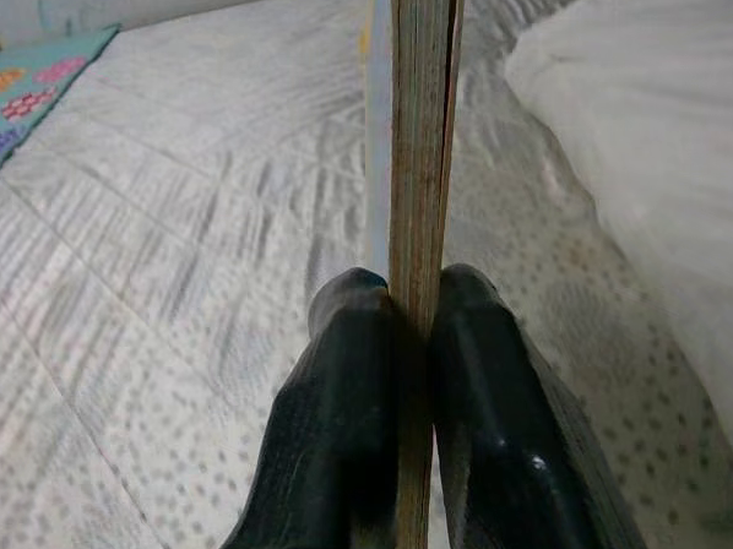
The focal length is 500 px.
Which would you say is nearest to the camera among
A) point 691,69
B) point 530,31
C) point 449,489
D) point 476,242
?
point 449,489

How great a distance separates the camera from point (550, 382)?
2.59 inches

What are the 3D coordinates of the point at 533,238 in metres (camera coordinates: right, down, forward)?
(0.168, -0.036, 0.498)

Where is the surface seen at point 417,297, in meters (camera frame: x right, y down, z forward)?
(0.008, 0.004, 0.082)

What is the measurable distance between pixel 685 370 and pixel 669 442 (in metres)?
0.063

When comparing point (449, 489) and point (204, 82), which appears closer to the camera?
point (449, 489)

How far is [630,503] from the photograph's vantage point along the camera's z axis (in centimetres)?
32.2

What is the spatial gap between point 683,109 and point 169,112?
0.806m

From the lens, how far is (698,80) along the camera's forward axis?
370 mm

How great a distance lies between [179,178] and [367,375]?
0.724m

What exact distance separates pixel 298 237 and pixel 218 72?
1.877 feet

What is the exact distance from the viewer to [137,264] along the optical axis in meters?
0.596

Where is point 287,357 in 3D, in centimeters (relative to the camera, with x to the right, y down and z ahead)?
(-7.2, 7.5, 45.4)

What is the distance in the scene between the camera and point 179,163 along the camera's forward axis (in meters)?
0.746

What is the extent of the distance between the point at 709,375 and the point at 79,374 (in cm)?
53.1

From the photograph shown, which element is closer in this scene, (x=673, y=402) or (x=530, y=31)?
(x=673, y=402)

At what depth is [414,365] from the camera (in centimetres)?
8.6

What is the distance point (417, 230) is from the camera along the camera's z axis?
7.9cm

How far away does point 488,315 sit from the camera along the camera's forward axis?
2.88 inches

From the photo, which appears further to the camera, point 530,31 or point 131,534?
point 530,31

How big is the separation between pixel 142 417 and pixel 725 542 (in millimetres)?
436

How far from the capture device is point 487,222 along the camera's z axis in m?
0.526

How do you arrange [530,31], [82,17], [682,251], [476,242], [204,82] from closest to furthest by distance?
[682,251] < [476,242] < [530,31] < [204,82] < [82,17]
